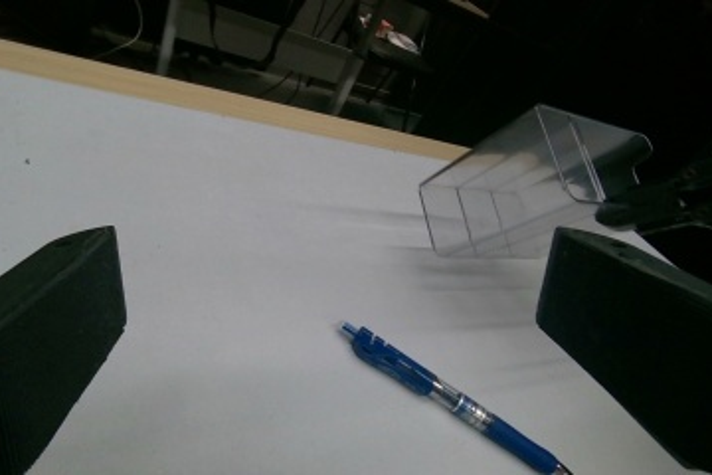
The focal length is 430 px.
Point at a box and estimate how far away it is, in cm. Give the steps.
Position in the image: (525, 183)
Edge pixels: (433, 250), (619, 128)
Apparent size = sqrt((619 - 433)^2 + (250 - 128)^2) = 222 px
Actual size ≈ 15.2 cm
Depth = focal length * actual size / apparent size = 430 * 15.2 / 222 = 29.4 cm
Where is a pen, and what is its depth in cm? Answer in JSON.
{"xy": [445, 396], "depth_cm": 23.8}
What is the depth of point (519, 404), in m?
0.265
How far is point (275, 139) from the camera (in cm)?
39.7
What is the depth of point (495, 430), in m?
0.233
